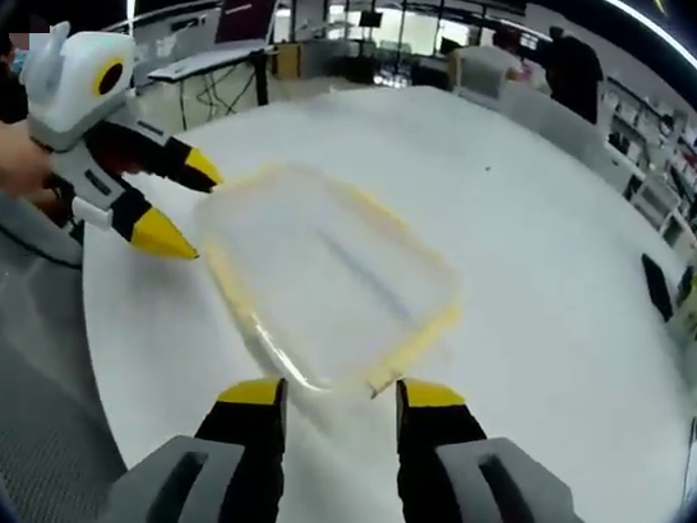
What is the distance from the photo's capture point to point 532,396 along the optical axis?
6.42 inches

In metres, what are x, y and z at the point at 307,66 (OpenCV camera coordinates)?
(-0.707, -3.534, 3.941)

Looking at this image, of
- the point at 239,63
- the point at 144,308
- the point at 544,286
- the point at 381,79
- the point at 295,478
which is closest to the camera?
the point at 295,478

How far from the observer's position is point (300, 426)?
0.482 ft

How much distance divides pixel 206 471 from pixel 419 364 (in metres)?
0.17

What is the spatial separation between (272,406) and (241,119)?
581mm

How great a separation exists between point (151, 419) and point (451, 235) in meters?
0.33

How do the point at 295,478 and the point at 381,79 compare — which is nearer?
the point at 295,478

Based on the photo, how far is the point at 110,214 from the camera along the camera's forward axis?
0.12 meters

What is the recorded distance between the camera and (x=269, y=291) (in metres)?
0.21

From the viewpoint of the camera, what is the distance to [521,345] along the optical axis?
0.20m

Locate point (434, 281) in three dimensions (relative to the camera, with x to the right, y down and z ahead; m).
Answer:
(0.078, 0.018, 0.236)

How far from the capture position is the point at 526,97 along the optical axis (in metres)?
0.72

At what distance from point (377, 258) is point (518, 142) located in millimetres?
641

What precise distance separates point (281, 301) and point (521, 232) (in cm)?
30.2

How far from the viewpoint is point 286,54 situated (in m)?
3.72

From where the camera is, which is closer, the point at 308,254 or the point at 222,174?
the point at 308,254

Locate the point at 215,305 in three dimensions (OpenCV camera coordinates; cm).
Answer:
(-10.8, 3.6, 19.9)

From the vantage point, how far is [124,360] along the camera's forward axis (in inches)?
5.99

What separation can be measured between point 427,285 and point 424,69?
4811 millimetres

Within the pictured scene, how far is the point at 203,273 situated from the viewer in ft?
0.72

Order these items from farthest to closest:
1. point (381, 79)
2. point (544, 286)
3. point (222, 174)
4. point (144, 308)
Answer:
1. point (381, 79)
2. point (222, 174)
3. point (544, 286)
4. point (144, 308)

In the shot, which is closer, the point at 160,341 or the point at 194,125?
the point at 160,341
